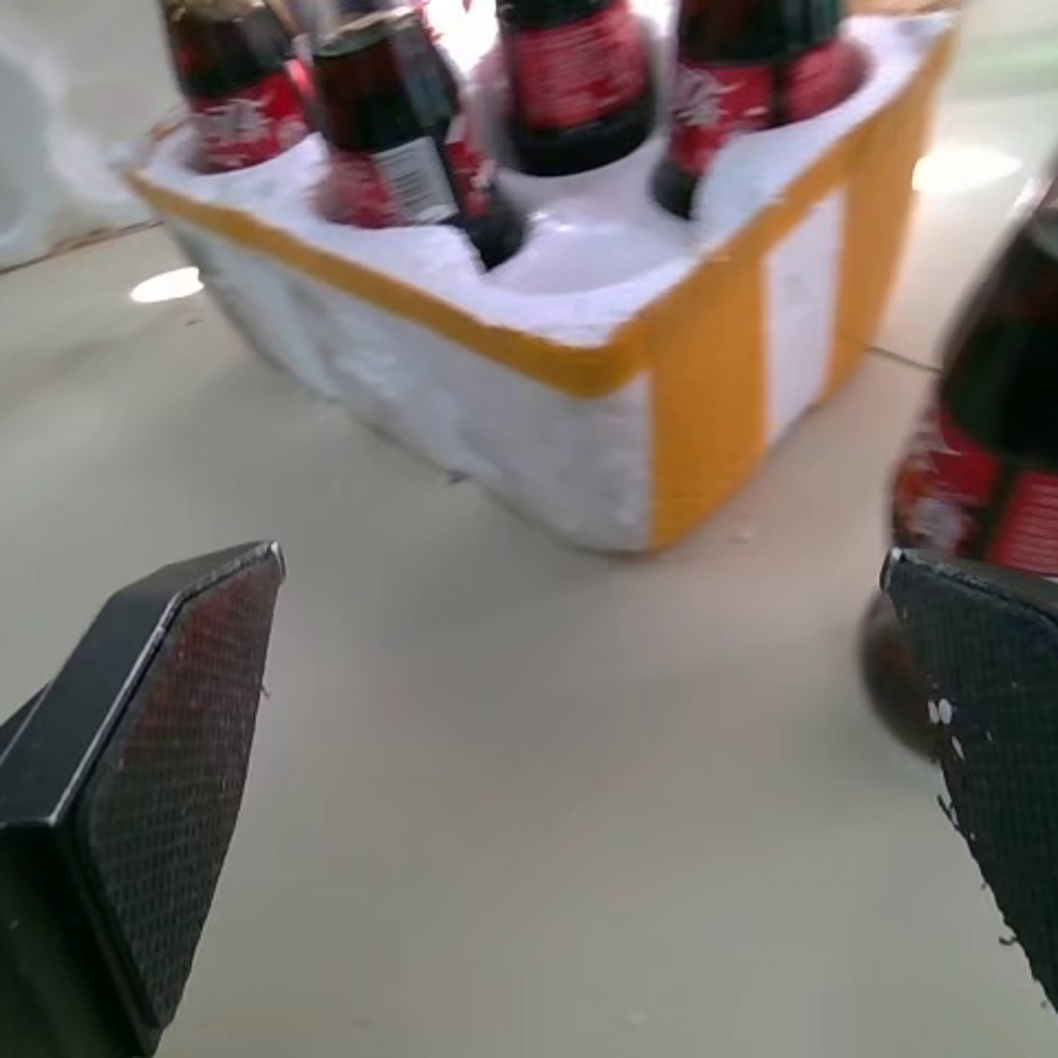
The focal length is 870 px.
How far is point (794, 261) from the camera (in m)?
0.240
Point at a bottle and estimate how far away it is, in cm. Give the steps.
Pixel: (411, 164)
Endpoints: (329, 172), (462, 108)
Size in pixels = √((462 - 329)² + (172 - 108)²) = 148 px
True size ≈ 4.5 cm
Depth = focal length · true size / size in pixels = 870 · 4.5 / 148 = 26.5 cm
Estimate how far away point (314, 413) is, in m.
0.376
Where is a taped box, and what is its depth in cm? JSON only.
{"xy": [611, 380], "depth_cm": 20.6}
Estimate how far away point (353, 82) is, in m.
0.250
